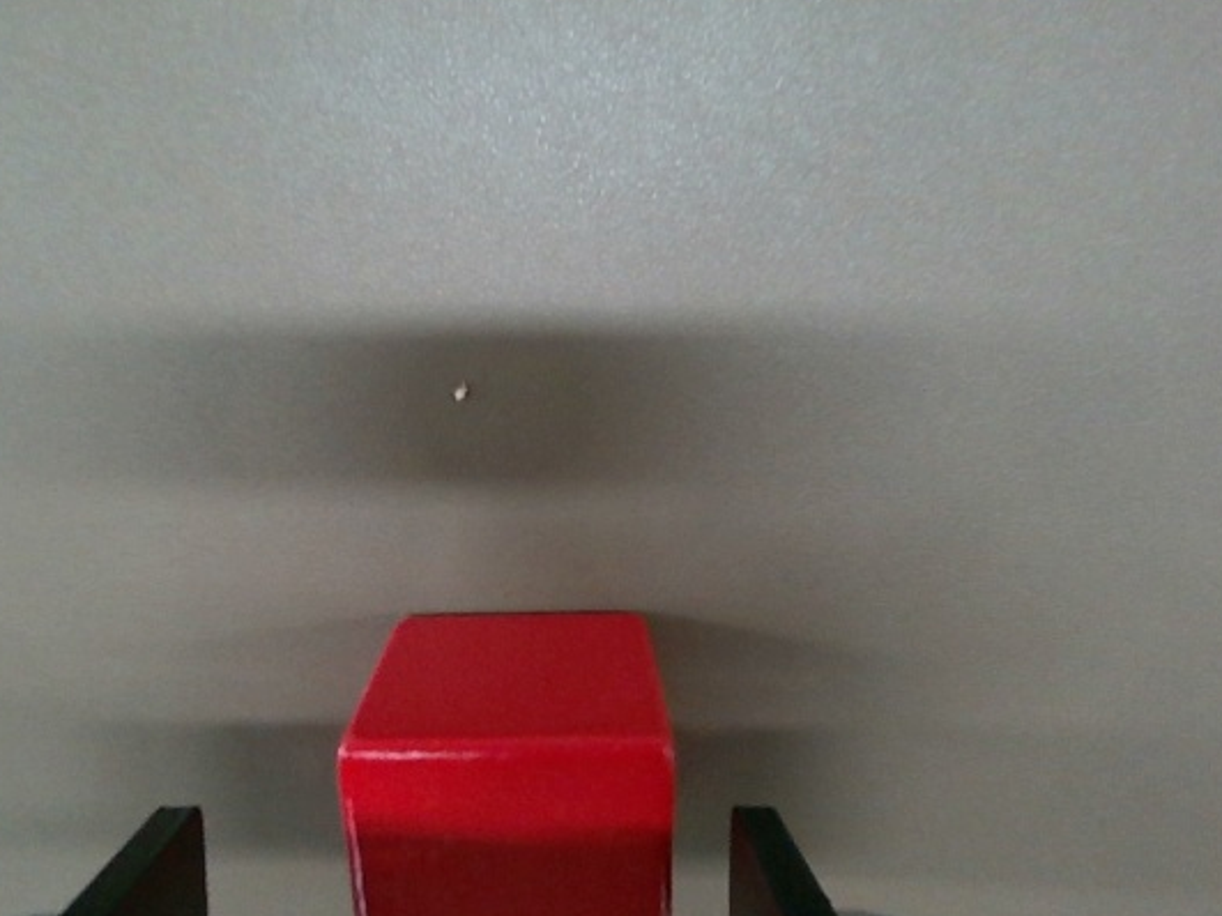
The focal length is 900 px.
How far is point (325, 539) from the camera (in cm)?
17.0
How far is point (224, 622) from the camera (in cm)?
17.5
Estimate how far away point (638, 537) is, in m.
0.167
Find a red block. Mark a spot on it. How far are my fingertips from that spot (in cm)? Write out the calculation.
Where the fingertips would meet: at (468, 828), depth ≈ 16.4 cm
Red block: at (505, 756), depth ≈ 13.0 cm
Forward = object depth - fingertip depth = 13.0 - 16.4 = -3.4 cm
Right of the fingertips ≈ 0.7 cm
Down from the fingertips ≈ -2.4 cm
Total distance = √(forward² + right² + down²) = √((-3.4)² + 0.7² + (-2.4)²) = 4.2 cm
